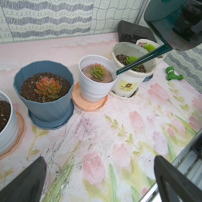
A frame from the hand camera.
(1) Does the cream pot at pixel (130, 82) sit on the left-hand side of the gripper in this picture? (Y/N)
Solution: N
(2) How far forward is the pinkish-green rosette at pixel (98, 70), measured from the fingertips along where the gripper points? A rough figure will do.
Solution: ~11 inches
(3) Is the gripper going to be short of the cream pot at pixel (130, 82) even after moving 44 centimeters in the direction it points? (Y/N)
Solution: N
